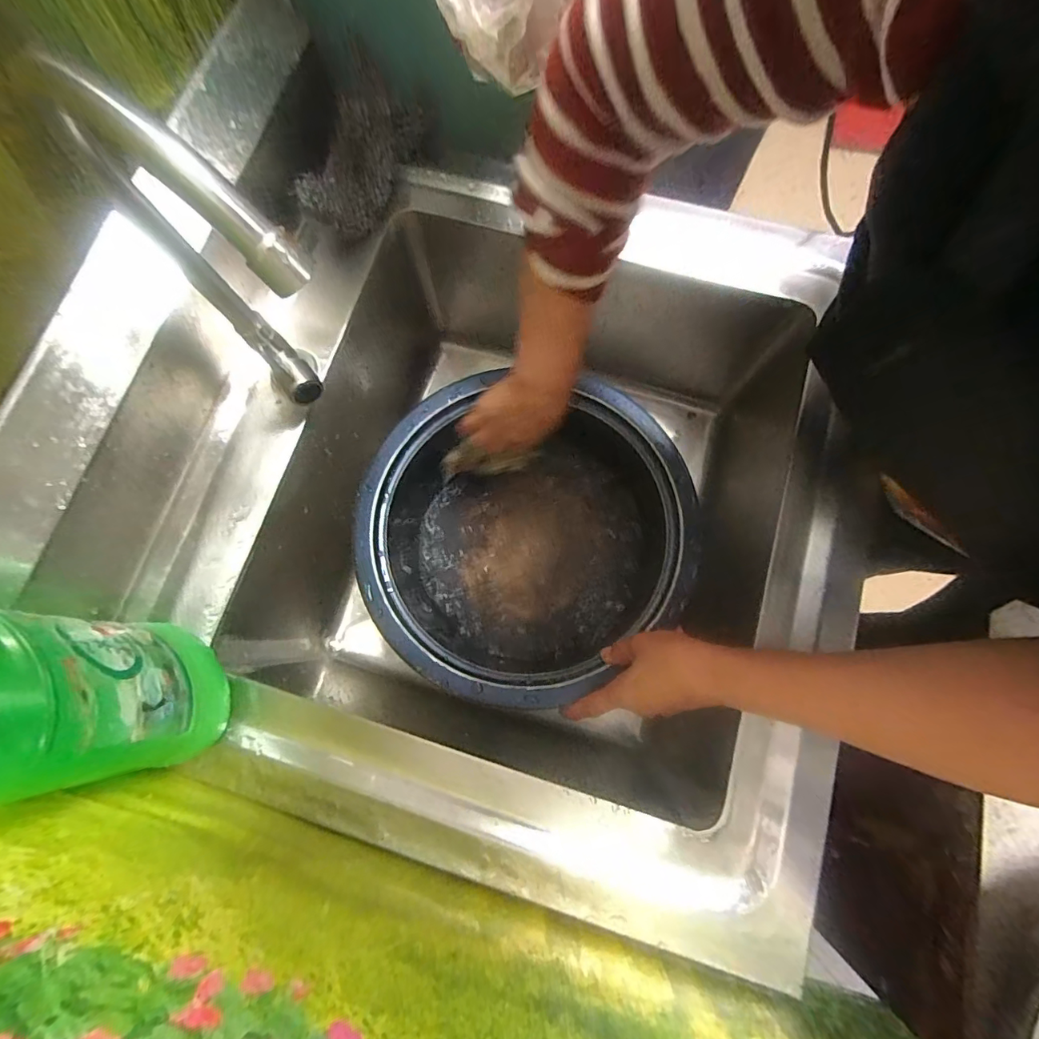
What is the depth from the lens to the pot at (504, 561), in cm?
53.0
